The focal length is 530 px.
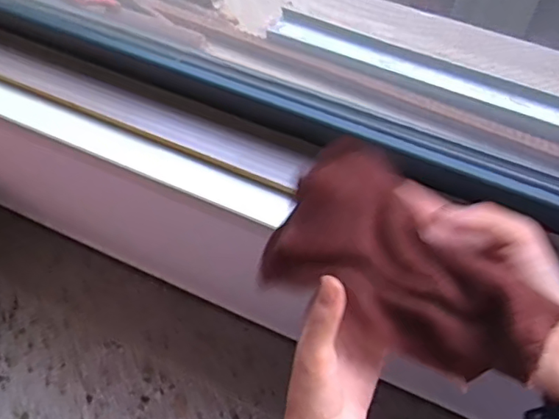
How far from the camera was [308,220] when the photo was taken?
1.034 ft

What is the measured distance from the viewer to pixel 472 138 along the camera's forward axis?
2.106 feet

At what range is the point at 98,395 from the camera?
4.622 ft

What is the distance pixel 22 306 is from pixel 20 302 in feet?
0.044

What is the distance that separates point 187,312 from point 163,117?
34.32 inches

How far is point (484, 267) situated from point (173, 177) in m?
0.443

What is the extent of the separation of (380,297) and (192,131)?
1.437 ft

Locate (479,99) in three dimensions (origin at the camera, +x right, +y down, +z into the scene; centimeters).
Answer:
(25.8, -14.2, 67.6)

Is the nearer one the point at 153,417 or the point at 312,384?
the point at 312,384

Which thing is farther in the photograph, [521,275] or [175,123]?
[175,123]

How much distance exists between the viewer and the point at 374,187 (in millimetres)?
315

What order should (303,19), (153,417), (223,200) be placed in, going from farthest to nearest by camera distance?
(153,417) > (303,19) > (223,200)

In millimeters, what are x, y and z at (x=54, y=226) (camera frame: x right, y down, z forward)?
(-618, 47, 1475)

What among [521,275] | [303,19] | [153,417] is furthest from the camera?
[153,417]

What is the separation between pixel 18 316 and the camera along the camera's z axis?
4.955 ft

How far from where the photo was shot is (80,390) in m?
1.417

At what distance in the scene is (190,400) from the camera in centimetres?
138.8

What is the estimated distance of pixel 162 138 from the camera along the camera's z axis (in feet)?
2.237

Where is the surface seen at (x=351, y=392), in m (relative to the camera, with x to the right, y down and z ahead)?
(0.046, 0.117, 0.338)

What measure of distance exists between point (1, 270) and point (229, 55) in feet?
3.657

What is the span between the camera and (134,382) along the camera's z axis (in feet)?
4.651

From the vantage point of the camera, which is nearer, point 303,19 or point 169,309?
point 303,19

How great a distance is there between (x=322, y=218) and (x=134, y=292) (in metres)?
1.271
